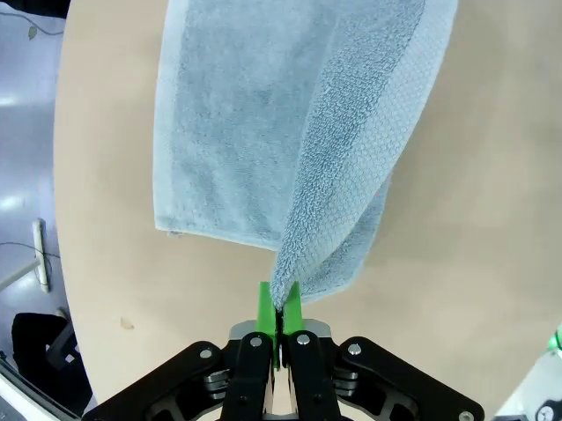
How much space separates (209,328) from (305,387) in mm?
256

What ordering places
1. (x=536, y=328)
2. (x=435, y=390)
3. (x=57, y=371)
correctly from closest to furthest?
1. (x=435, y=390)
2. (x=536, y=328)
3. (x=57, y=371)

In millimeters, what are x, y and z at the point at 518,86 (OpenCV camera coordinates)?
(192, -102, 194)

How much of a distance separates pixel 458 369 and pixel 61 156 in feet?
1.60

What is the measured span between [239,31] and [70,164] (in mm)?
218

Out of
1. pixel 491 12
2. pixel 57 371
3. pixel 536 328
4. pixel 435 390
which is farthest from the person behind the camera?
pixel 57 371

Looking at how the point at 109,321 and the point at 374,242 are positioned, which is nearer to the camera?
the point at 374,242

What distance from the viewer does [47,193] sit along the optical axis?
53.35 inches

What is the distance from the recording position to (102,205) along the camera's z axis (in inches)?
11.44

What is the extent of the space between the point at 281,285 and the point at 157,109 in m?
0.19

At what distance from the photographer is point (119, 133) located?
26.4cm

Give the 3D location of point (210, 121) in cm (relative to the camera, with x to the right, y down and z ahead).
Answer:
(-5.5, -7.0, 24.3)

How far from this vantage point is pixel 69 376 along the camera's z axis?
120.7 cm

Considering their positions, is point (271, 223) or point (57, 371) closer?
point (271, 223)

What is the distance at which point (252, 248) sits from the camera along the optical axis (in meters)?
0.28

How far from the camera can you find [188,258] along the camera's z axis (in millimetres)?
290

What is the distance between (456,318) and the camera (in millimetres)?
263

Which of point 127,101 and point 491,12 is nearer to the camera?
point 491,12

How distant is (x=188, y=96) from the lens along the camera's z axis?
24.1cm

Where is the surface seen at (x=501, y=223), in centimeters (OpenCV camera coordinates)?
(19.1, 1.0, 23.0)

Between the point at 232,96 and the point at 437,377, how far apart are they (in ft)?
1.14

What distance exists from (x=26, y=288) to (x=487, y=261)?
7.779 feet

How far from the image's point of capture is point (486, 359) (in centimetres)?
27.2
